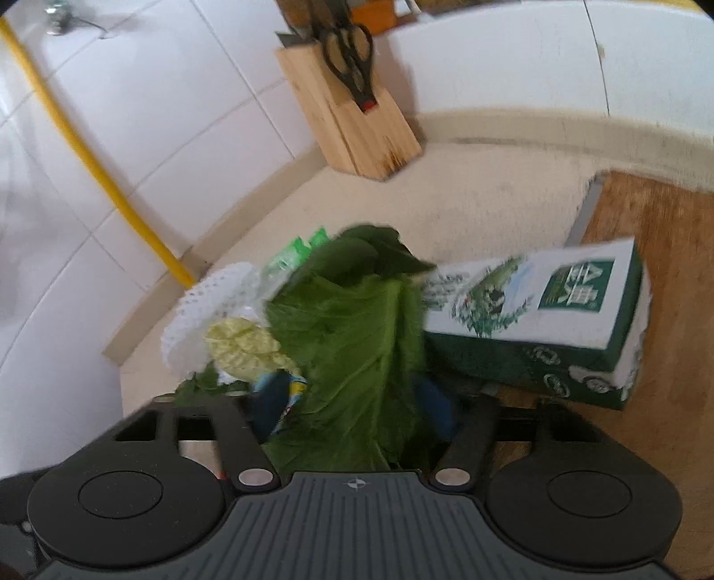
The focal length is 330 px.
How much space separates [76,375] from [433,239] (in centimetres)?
56.1

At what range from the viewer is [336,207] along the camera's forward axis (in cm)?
41.6

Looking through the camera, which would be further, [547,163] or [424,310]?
[547,163]

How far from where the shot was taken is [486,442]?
0.067m

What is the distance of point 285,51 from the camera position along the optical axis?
0.325 meters

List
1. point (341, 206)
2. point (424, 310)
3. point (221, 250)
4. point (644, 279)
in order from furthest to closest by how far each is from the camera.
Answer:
1. point (221, 250)
2. point (341, 206)
3. point (424, 310)
4. point (644, 279)

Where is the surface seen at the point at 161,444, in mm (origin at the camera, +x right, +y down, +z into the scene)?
(-43, 31, 61)

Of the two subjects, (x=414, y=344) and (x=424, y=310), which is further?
(x=424, y=310)

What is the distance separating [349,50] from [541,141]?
24.0 centimetres

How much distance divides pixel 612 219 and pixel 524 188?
4.55 inches

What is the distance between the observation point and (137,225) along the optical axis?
0.388 metres

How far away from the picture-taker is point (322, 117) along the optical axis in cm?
39.6

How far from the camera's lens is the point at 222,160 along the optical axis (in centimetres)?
45.2

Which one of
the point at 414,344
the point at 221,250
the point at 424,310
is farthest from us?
the point at 221,250

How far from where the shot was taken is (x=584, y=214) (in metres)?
0.212

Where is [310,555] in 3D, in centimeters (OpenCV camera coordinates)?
(-0.7, 3.6, 3.8)

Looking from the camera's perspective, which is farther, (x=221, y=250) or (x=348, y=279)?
(x=221, y=250)

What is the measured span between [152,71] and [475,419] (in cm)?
54.9

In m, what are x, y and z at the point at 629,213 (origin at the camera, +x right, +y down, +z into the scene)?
(0.194, -0.064, 0.172)

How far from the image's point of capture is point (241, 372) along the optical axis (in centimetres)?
19.0

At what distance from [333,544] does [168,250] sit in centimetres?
47.7

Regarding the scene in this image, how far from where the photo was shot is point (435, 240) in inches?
11.22

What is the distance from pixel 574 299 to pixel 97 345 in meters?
0.579
